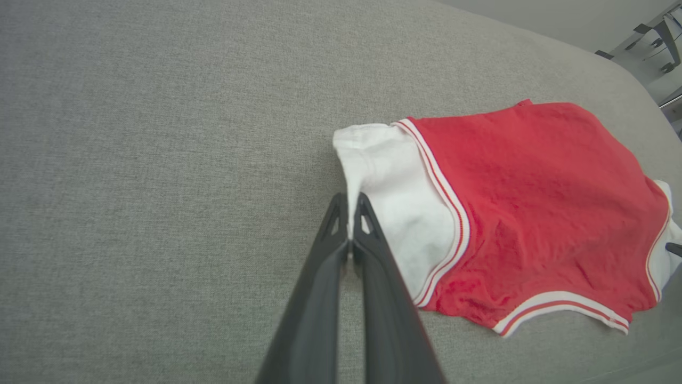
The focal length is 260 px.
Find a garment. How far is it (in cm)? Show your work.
Location: (524, 212)
Opposite edges: (496, 111), (526, 319)
Apparent size = sqrt((526 - 496)^2 + (319 - 111)^2) = 210 px
Physical size: about 18.6 cm
Depth = focal length * physical size / apparent size = 260 * 18.6 / 210 = 23.0 cm
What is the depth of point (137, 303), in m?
0.15
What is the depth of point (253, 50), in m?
0.23
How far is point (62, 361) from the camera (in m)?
0.13
